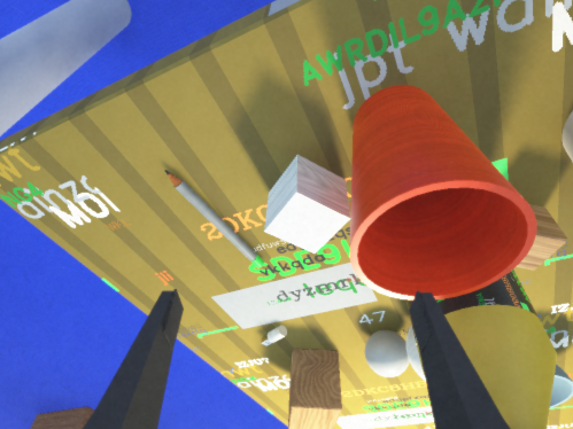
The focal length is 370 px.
Which is further off, the ball @ [387, 353] or the cup @ [433, 224]? ball
Which is further off, the spot at [257, 281] or the block @ [307, 205]? spot at [257, 281]
Which is further off, the spot at [138, 220] or the plug @ [273, 335]? plug @ [273, 335]
